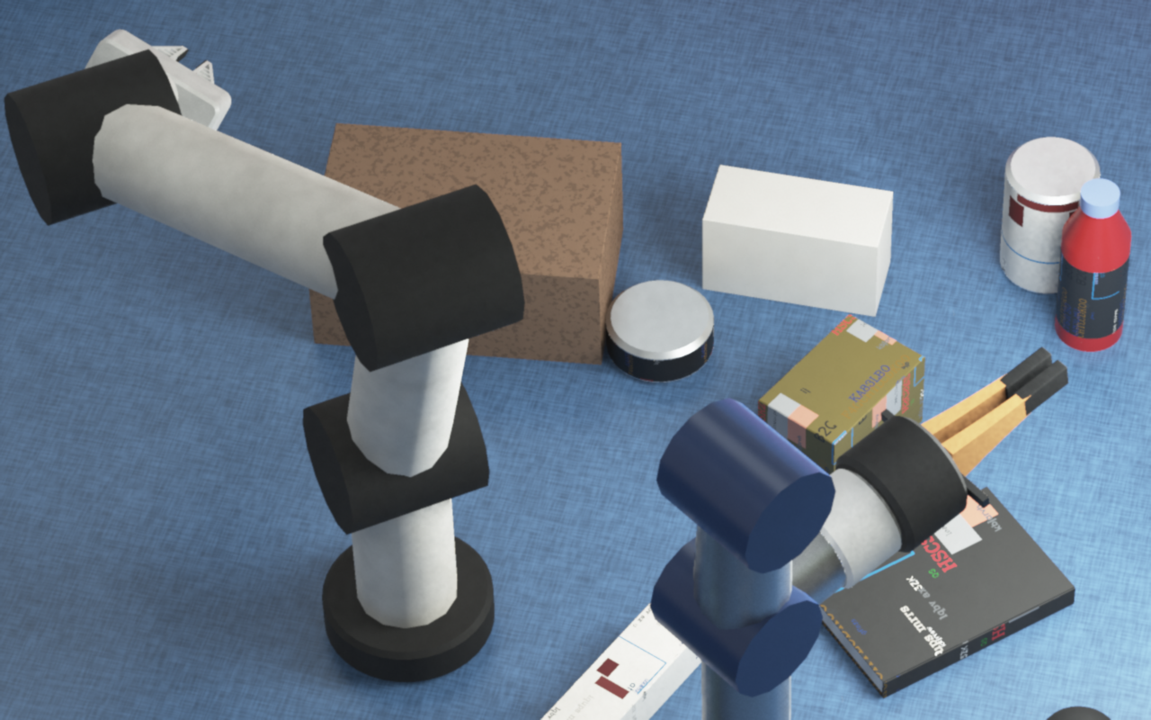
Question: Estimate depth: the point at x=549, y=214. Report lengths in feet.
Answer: 11.7

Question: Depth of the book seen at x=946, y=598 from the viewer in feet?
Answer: 11.1

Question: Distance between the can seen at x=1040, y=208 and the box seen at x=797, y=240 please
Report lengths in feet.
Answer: 0.6

